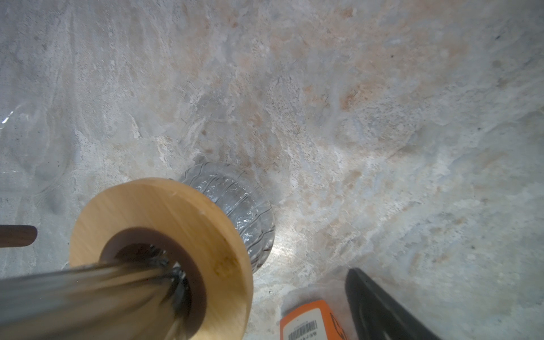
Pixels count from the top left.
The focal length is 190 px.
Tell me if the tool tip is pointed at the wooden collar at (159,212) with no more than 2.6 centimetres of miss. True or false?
False.
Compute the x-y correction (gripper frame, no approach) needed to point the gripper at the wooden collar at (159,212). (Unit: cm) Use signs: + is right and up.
-4.3, 3.3
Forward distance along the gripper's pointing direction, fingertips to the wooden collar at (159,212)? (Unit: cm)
0.7
